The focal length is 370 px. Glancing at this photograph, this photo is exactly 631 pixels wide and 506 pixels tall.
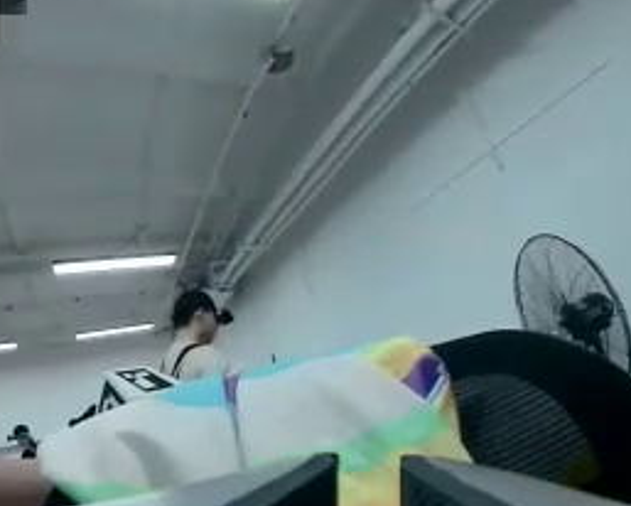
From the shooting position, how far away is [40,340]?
5622 mm

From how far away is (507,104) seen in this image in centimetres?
193.2

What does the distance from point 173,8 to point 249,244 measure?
7.220ft

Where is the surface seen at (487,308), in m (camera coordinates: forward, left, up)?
(2.117, -1.059, -0.343)

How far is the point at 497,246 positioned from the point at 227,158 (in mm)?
2715

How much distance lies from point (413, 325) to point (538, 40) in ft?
6.84

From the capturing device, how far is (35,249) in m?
4.12

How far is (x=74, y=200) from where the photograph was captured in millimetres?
3671

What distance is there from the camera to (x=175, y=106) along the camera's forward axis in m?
3.09

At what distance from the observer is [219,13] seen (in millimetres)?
2437

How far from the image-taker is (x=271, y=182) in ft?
12.79

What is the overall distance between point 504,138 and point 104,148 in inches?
131.24

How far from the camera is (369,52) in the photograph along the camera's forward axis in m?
2.61

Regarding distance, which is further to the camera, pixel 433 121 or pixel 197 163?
pixel 197 163

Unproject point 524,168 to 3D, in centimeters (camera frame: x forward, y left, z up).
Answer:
(187.0, -117.0, 49.5)

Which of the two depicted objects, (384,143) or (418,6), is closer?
(418,6)

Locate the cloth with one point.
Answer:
(322, 413)
